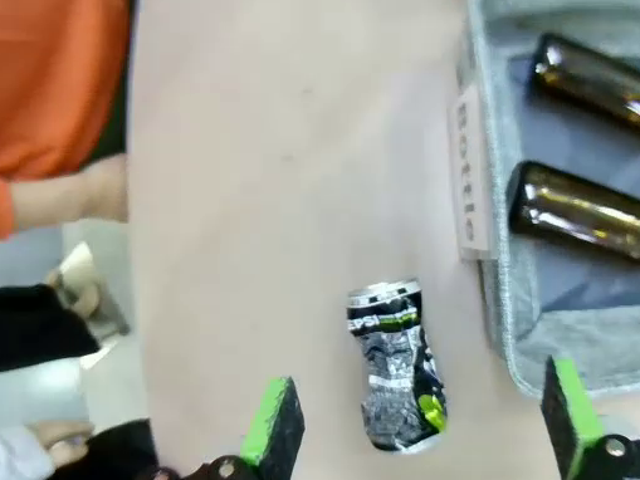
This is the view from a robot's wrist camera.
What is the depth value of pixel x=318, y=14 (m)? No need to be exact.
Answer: Roughly 0.38 m
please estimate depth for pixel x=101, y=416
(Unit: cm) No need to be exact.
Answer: Roughly 163 cm
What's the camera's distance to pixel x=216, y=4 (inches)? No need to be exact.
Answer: Roughly 16 in
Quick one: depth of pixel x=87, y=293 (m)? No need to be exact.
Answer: Roughly 1.59 m
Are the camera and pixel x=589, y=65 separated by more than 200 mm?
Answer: Yes
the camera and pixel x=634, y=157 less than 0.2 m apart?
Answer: No
